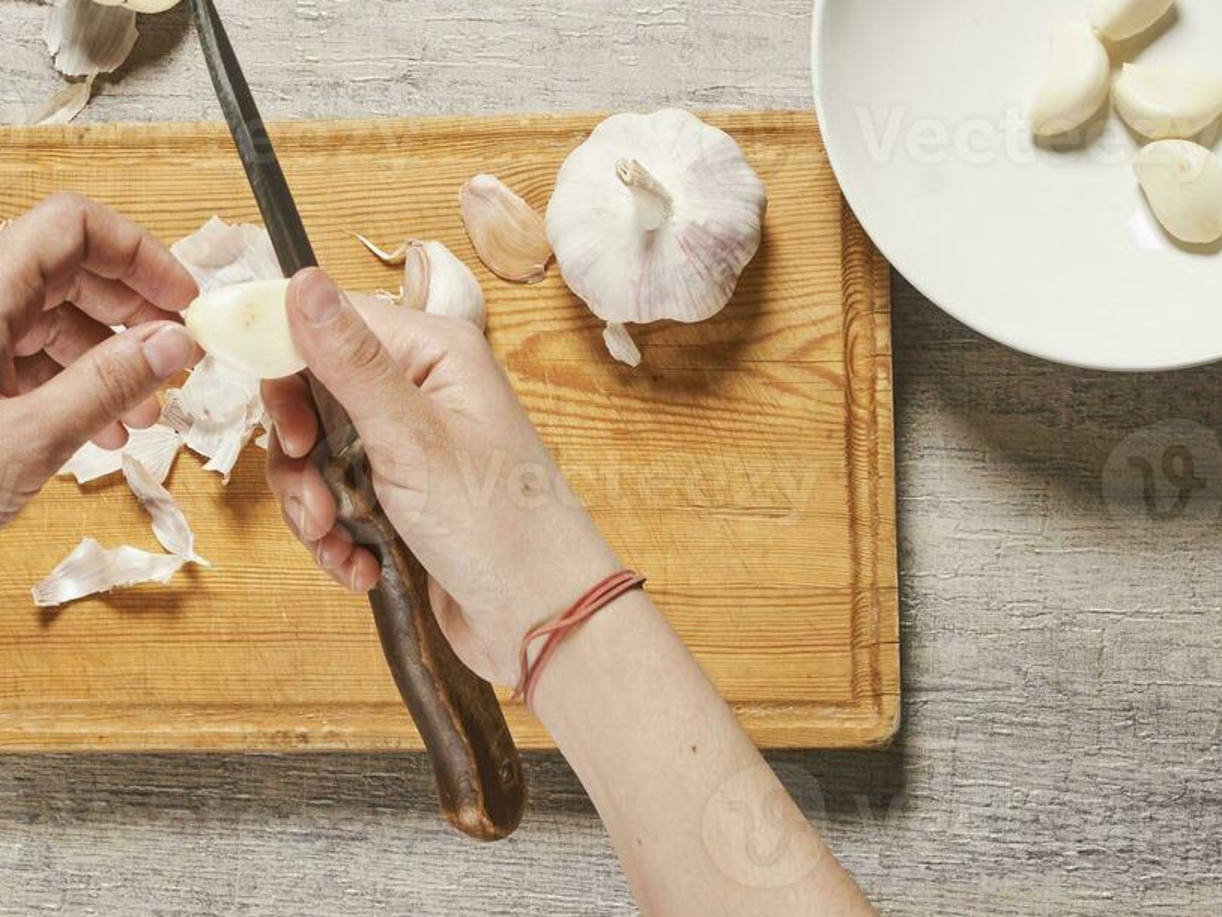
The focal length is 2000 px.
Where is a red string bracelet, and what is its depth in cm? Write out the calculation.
Location: (568, 624)
Edges: (516, 687), (632, 568)
Size in the image = sqrt((632 - 516)^2 + (687 - 568)^2) = 166 px
Actual size ≈ 4.2 cm
Depth = focal length * actual size / size in the image = 2000 * 4.2 / 166 = 50.6 cm
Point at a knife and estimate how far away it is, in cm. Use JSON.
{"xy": [344, 469], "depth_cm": 52.6}
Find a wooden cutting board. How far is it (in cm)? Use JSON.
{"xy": [281, 635], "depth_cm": 59.8}
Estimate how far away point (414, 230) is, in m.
0.605
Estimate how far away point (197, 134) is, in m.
0.607
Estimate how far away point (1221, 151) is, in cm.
59.5
